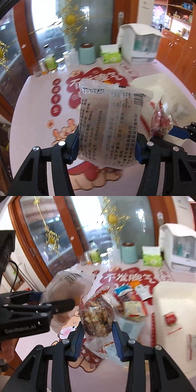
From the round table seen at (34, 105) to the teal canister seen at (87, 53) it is 0.422m.
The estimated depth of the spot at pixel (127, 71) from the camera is 0.533m.
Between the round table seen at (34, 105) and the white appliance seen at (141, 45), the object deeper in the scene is the white appliance.
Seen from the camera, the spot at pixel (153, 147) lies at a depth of 0.061m.
